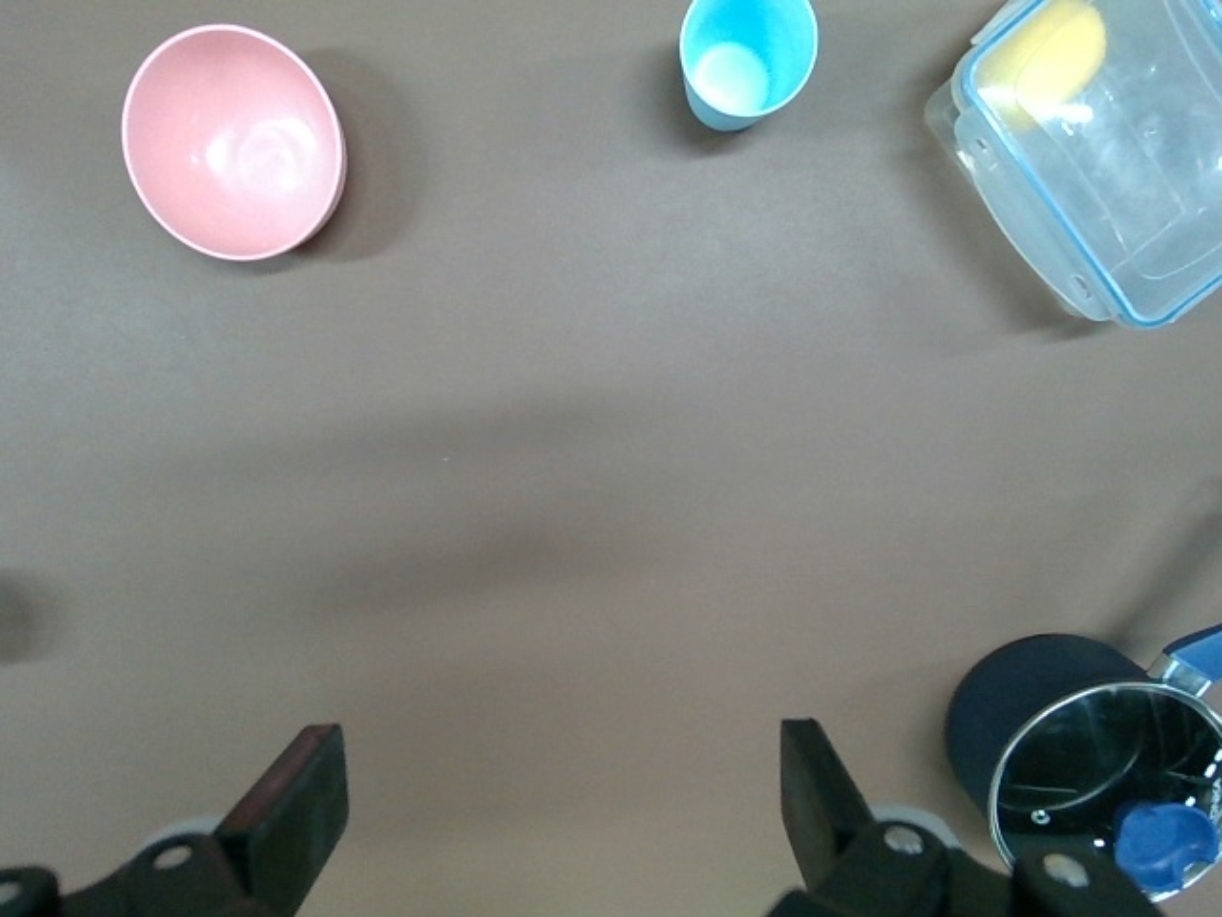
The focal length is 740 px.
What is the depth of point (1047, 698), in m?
0.497
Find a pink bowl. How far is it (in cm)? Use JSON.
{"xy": [235, 157], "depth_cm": 49.5}
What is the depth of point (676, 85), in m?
0.493
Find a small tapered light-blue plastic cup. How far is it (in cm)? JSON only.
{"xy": [749, 52], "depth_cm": 48.2}
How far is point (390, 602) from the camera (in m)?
0.569
